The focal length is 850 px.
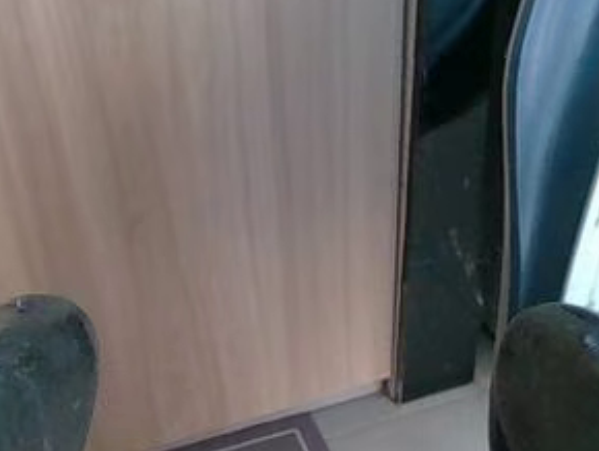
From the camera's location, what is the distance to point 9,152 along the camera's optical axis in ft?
2.088

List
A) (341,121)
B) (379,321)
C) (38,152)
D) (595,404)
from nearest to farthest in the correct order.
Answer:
(595,404), (38,152), (341,121), (379,321)

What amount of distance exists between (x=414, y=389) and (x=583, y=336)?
0.870m

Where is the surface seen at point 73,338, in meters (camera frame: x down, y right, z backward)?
(0.013, -0.026, -0.093)

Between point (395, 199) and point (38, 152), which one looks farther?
point (395, 199)

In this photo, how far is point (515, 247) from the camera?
13.82 inches

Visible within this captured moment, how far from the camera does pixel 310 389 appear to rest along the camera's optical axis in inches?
35.43

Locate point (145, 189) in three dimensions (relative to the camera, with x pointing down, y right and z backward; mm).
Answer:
(-30, -129, -698)

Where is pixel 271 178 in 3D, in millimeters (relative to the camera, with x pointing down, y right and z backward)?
(-40, -25, -746)

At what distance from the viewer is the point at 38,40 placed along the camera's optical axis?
606mm

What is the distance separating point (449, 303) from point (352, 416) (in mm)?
170

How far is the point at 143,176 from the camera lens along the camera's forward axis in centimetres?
69.1

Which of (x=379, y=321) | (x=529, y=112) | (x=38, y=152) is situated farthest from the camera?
(x=379, y=321)

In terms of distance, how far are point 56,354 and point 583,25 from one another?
0.287 metres

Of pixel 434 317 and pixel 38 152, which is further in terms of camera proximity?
pixel 434 317

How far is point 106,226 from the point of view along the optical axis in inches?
27.53

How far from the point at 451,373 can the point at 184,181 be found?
16.18 inches

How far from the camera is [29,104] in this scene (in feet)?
2.052

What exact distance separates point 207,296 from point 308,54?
24.4 cm

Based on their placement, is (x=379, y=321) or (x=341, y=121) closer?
(x=341, y=121)

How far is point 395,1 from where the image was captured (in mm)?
705

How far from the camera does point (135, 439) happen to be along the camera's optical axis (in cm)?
83.9

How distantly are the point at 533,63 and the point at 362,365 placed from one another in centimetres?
62.5
